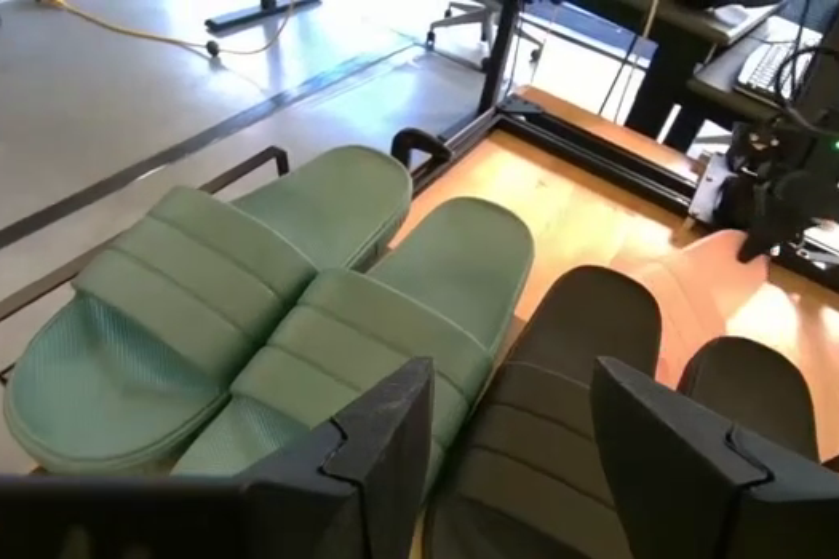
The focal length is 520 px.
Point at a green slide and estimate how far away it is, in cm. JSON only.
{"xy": [195, 281], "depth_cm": 21.0}
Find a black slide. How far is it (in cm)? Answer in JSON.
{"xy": [521, 513], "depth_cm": 19.3}
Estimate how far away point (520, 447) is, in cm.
20.3
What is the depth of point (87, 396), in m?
0.20
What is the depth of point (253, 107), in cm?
210.6
